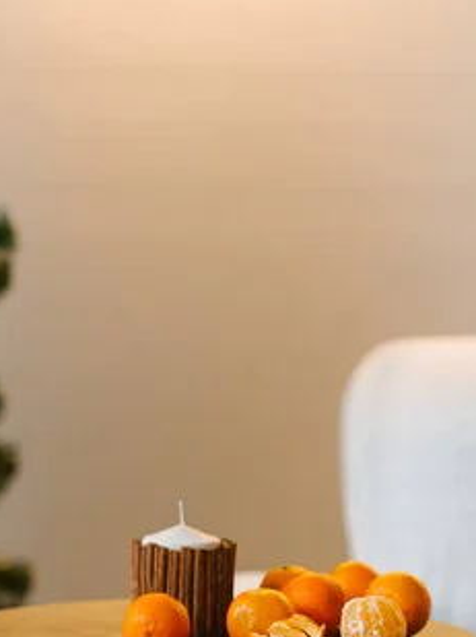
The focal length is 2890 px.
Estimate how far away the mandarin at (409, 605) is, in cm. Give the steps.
Edges: (377, 573), (426, 625)
Physical span ≈ 6.2 cm
Span in the image = √((426 − 377)² + (625 − 573)²) = 71 px
Depth = focal length × physical span ÷ span in the image = 2890 × 6.2 ÷ 71 = 252.4 cm
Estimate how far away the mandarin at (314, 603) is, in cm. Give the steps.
Edges: (284, 585), (339, 626)
Physical span ≈ 5.9 cm
Span in the image = √((339 − 284)² + (626 − 585)²) = 69 px
Depth = focal length × physical span ÷ span in the image = 2890 × 5.9 ÷ 69 = 247.1 cm
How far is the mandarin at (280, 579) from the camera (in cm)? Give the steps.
Edges: (260, 586), (307, 569)
Physical span ≈ 4.5 cm
Span in the image = √((307 − 260)² + (586 − 569)²) = 50 px
Depth = focal length × physical span ÷ span in the image = 2890 × 4.5 ÷ 50 = 260.1 cm
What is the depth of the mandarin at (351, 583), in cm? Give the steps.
Edges: (341, 588), (375, 569)
Physical span ≈ 3.6 cm
Span in the image = √((375 − 341)² + (588 − 569)²) = 39 px
Depth = focal length × physical span ÷ span in the image = 2890 × 3.6 ÷ 39 = 266.8 cm
